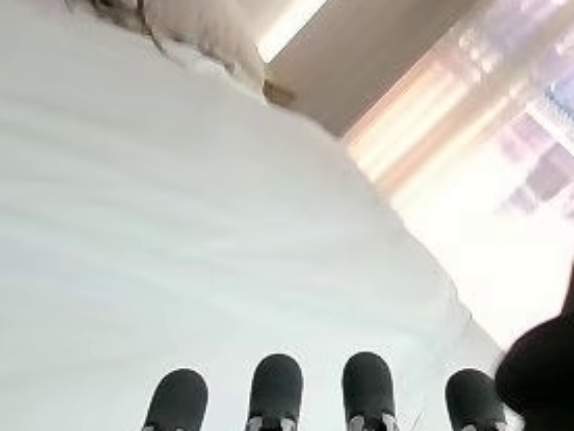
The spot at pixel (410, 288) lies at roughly 102.1 cm from the camera.
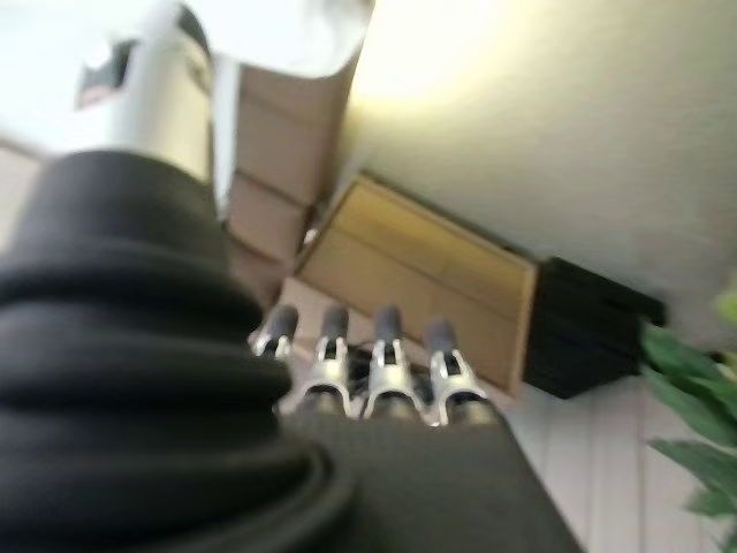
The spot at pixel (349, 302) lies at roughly 65.7 cm from the camera.
